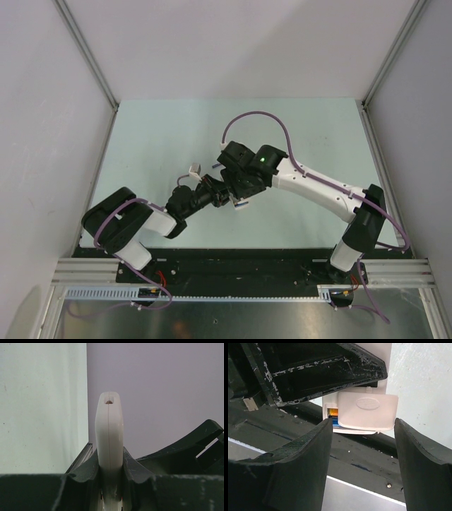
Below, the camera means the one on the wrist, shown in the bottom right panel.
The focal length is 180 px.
- If the end effector travels 0.86 inches straight along where it's pointed, does it stop short of the battery cover at pixel (367, 410)? Write 1 for yes and 0 for no.
- 0
